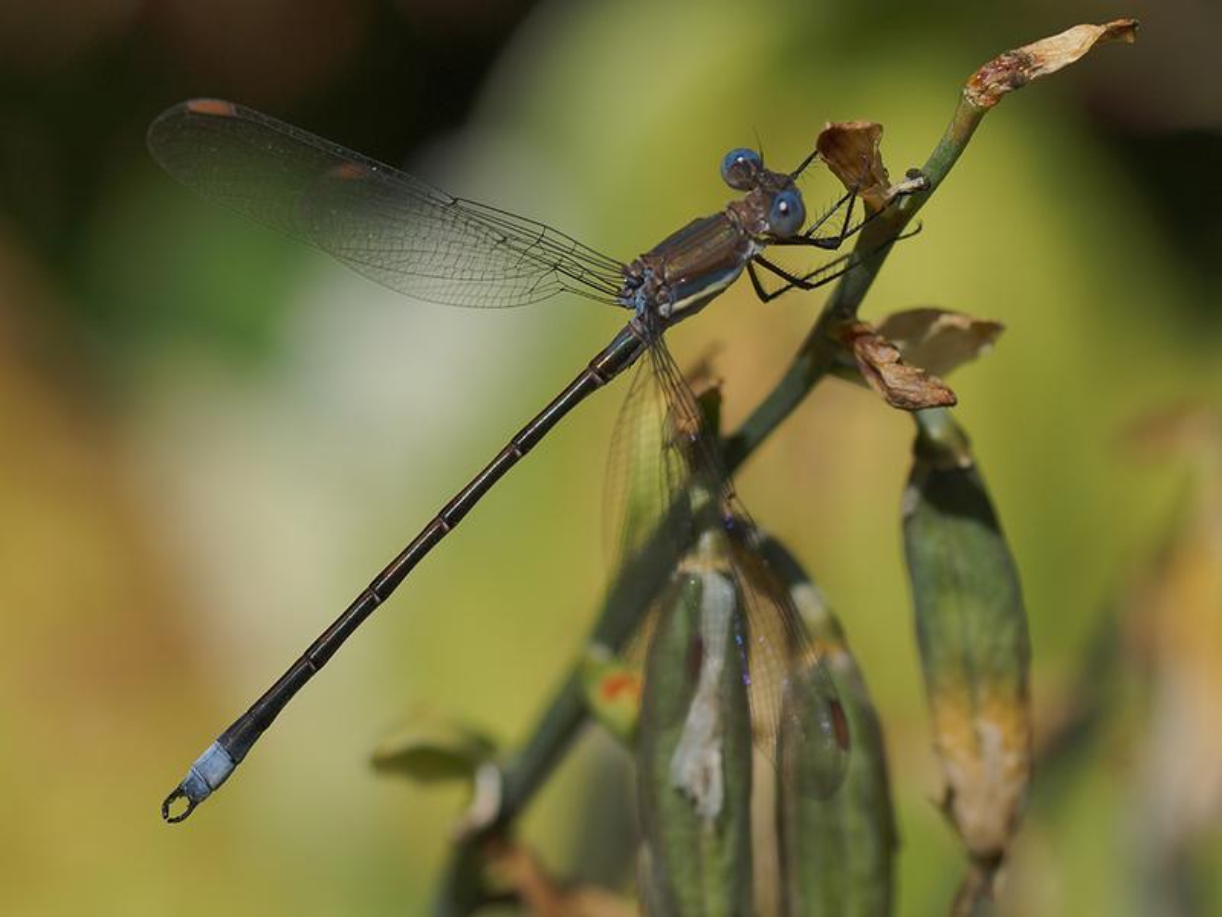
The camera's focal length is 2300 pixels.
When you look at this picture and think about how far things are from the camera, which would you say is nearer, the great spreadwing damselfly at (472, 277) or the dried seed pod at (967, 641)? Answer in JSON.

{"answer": "dried seed pod"}

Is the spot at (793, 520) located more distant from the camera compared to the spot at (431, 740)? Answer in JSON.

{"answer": true}

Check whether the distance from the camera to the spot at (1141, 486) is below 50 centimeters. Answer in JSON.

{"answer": true}

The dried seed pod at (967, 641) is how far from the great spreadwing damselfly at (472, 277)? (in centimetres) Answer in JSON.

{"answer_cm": 5.7}

